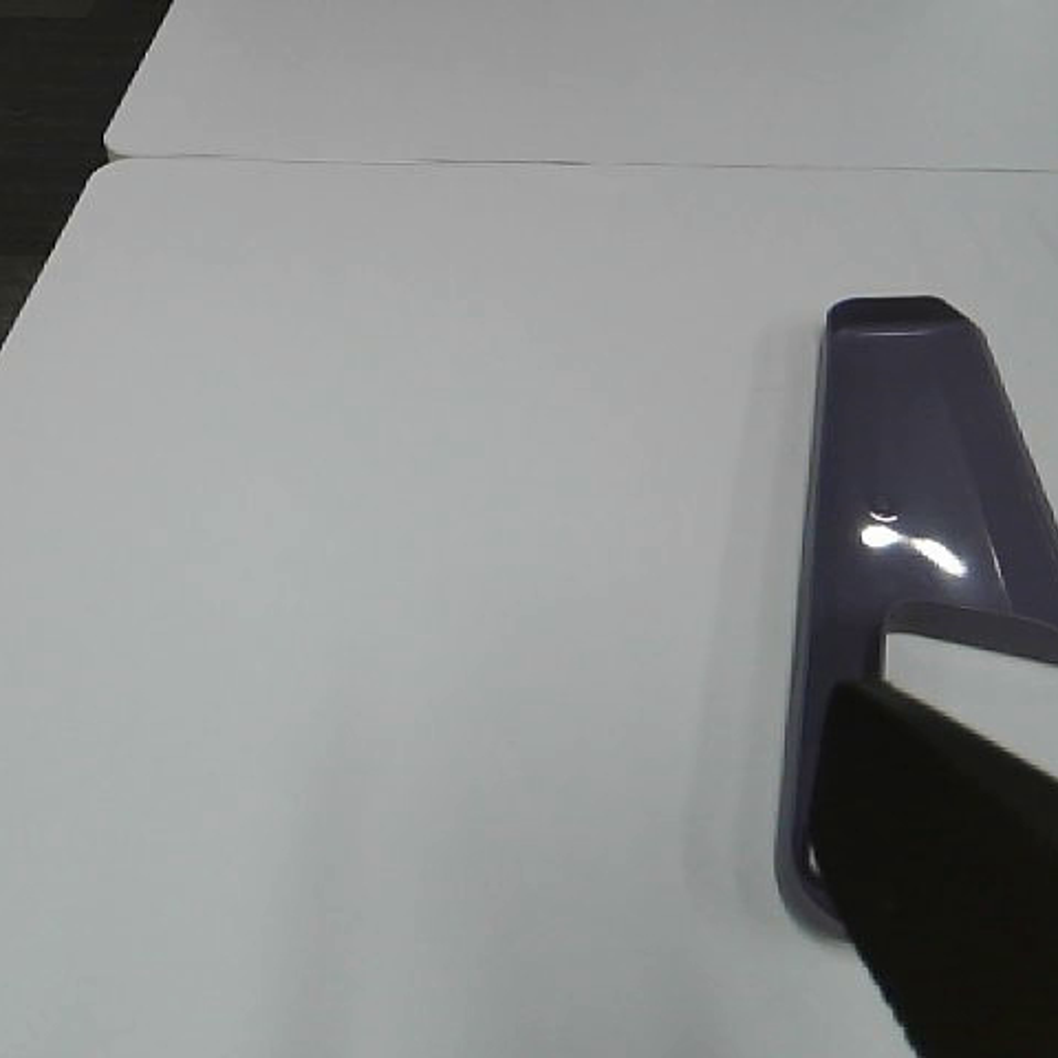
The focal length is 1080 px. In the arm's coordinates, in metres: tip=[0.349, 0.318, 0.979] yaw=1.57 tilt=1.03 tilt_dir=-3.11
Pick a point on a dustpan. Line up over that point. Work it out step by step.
Dustpan: pixel (931, 552)
Going straight down, the gripper lands: below the image
Gap right in the image ≈ 0.220 m
Gap up in the image ≈ 0.201 m
Image right, in the arm's axes = (cos(yaw), sin(yaw)) = (cos(1.57), sin(1.57)) = (0.001, 1.000)
Image up, in the arm's axes = (-sin(yaw), cos(yaw)) = (-1.000, 0.001)
Move = gap right × image right + gap up × image up = 0.220 × (0.001, 1.000) + 0.201 × (-1.000, 0.001) = (-0.201, 0.220) m
Target = tip + move = (0.349, 0.318) + (-0.201, 0.220) = (0.148, 0.538) m
Distance to move = √((-0.201)² + 0.220²) = 0.298 m
Lined up to begin with (within 0.02 m)? 0.298 ≥ 0.02, so no
